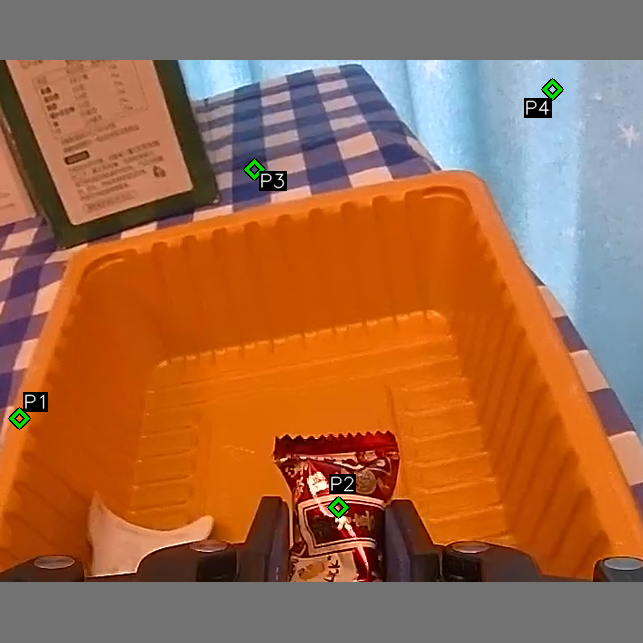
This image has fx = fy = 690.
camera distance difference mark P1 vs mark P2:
5 inches.
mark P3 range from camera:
21 inches.
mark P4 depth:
29 inches.
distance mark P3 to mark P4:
15 inches.
